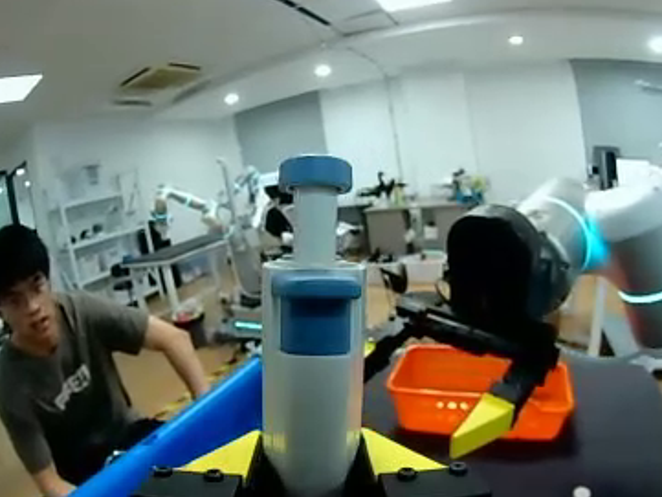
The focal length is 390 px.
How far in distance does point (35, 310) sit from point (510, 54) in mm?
5184

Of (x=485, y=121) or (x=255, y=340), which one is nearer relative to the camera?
(x=255, y=340)

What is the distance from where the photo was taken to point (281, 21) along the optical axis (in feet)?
9.89

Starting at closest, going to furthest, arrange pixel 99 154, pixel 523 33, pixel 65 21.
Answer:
pixel 65 21 → pixel 523 33 → pixel 99 154

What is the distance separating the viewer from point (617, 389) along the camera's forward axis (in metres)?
0.55

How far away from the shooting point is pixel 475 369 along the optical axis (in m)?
0.64

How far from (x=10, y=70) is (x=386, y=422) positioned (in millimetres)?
3534

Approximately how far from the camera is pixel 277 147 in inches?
241.58

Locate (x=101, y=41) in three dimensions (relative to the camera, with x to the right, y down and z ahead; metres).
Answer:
(-1.759, -1.708, 2.380)

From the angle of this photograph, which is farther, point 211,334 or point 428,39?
point 428,39

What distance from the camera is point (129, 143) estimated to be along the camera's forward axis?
4.60 metres

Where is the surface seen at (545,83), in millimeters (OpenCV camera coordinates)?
(2809, -2215, 4222)

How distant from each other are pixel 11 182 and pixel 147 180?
2.07 metres

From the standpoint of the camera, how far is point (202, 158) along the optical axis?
5.82 metres

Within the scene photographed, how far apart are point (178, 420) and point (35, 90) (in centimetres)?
401.6

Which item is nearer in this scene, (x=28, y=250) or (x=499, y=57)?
(x=28, y=250)

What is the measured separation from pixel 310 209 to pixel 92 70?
3.91 meters

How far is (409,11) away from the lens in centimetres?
309.1

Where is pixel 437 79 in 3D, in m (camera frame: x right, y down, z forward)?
(1.426, -2.264, 4.724)

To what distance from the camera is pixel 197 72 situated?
3.84 meters

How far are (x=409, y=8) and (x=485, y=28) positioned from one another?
861 mm

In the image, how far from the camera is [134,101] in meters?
4.15

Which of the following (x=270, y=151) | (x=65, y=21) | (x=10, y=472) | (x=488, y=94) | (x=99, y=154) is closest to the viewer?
(x=10, y=472)
